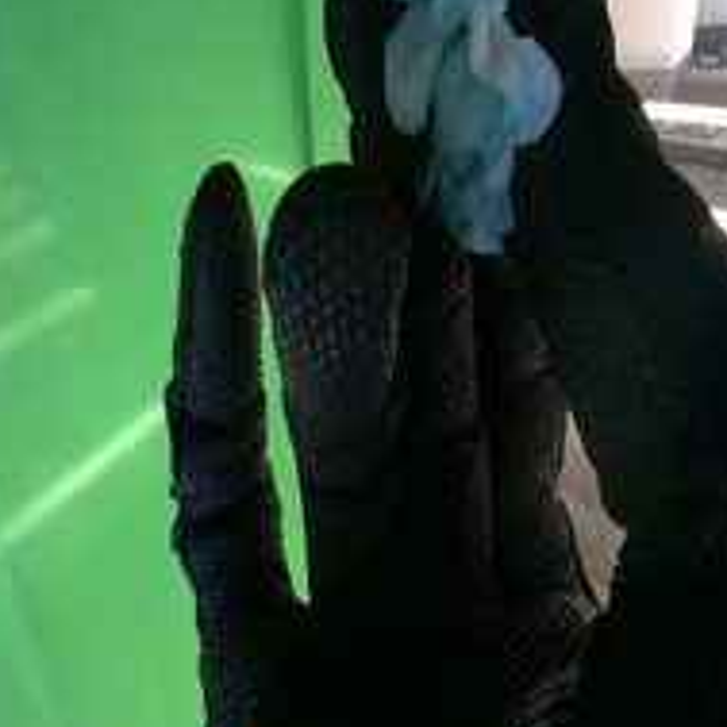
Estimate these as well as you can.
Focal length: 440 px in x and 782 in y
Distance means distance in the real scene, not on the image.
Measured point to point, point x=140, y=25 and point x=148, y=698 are 71.8 centimetres apart.
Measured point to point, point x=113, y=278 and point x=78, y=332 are 7.0 centimetres apart.
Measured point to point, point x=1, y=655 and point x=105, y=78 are 55.7 centimetres apart.
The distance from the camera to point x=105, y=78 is 68.4 centimetres.
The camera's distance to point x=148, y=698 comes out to 90.2 centimetres.
